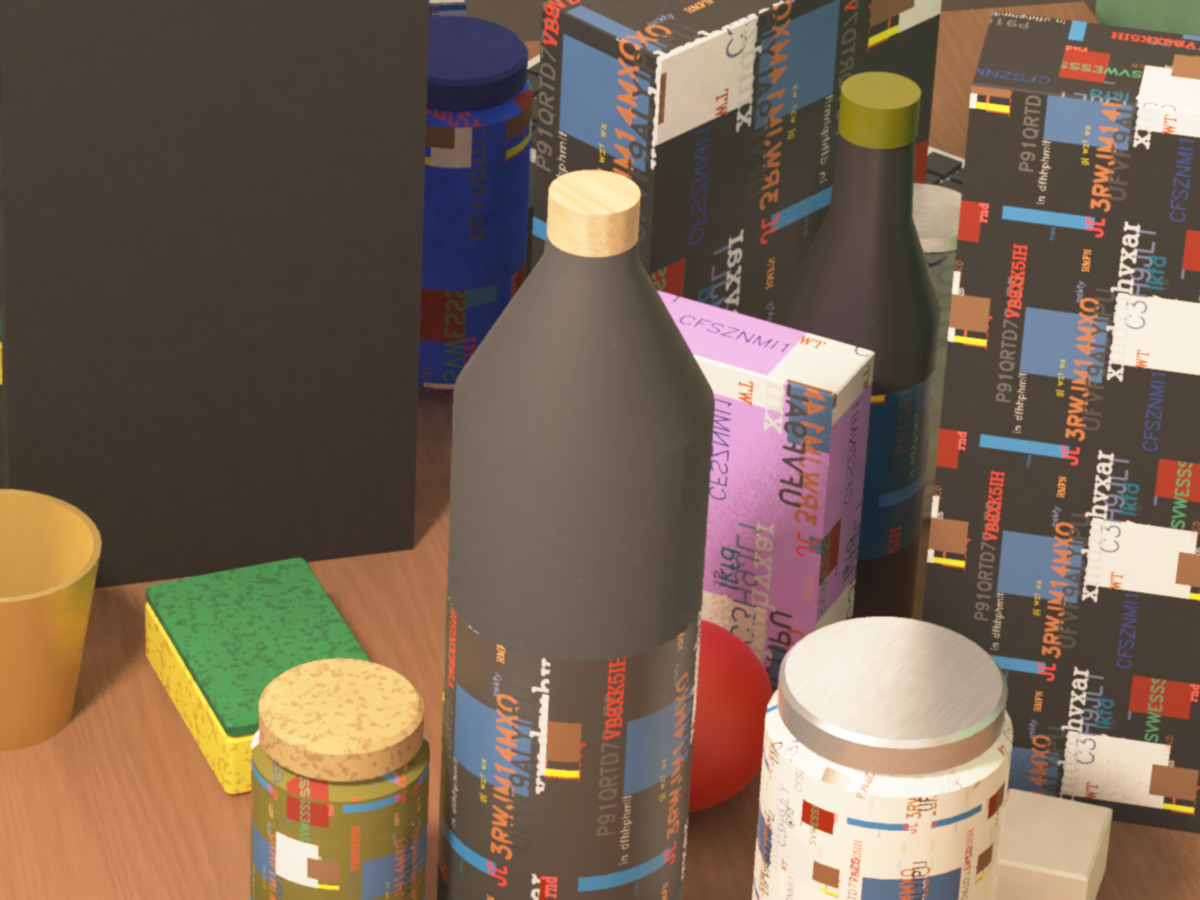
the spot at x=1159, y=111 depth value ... 1.75m
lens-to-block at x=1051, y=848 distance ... 1.84m
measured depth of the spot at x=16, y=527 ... 1.93m
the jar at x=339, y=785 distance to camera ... 1.73m
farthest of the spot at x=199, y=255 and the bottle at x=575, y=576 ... the spot at x=199, y=255
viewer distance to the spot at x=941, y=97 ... 2.39m
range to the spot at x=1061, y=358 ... 1.80m
